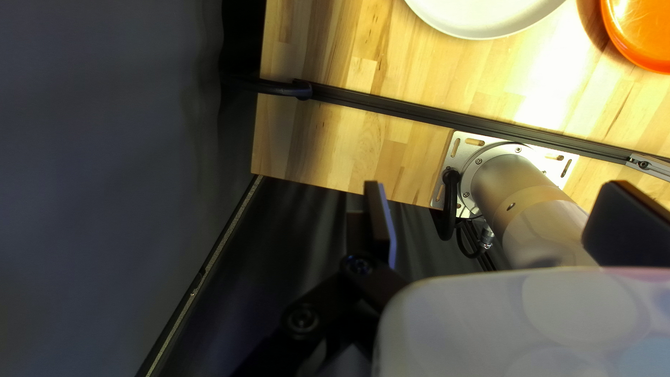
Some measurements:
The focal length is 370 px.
Does the spot at pixel (155, 321) or the spot at pixel (484, 33) sit farther from the camera?
1) the spot at pixel (155, 321)
2) the spot at pixel (484, 33)

1

Depth-wise, how much farther is the spot at pixel (116, 250) than the spot at pixel (92, 198)?
1) 25 mm
2) 111 mm
3) 68 mm
4) 41 mm

3

Need the farther of the spot at pixel (561, 198) and the spot at pixel (500, 88) from the camera.
1) the spot at pixel (500, 88)
2) the spot at pixel (561, 198)

1

Estimate, in the real 3D scene, the distance from the spot at pixel (561, 198) to the spot at pixel (116, 250).
1) 507 mm
2) 246 mm

1

At what distance from the camera does the spot at pixel (198, 63) appear?
1) 550 mm
2) 914 mm

1

